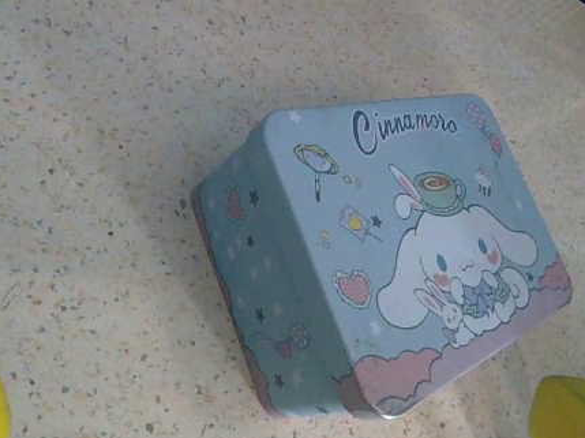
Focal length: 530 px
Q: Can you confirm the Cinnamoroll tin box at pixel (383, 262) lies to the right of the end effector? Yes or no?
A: Yes
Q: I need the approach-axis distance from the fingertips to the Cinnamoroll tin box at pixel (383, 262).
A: 120 mm
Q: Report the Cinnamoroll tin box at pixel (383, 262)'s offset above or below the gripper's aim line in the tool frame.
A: Down by 48 mm
